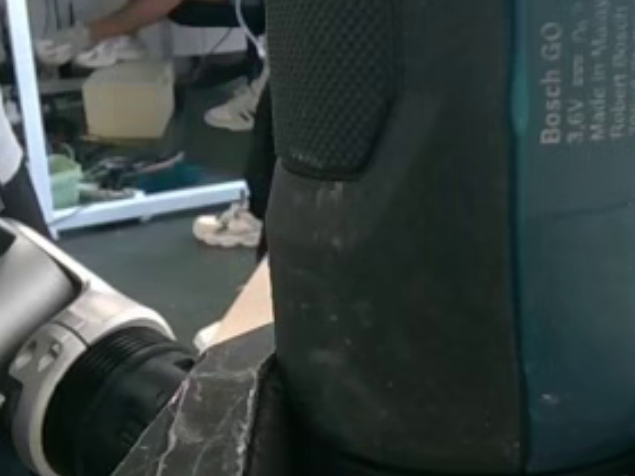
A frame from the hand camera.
Is distance camera to the spot at column 1, row 141 smaller than 35 centimetres? Answer yes or no.
Answer: No
The spot at column 80, row 345 to the spot at column 286, row 313, how far? (Unit: cm)
Answer: 21
I'm checking: the spot at column 570, row 71 further than 10 centimetres from the camera? Answer yes or no.
Answer: No
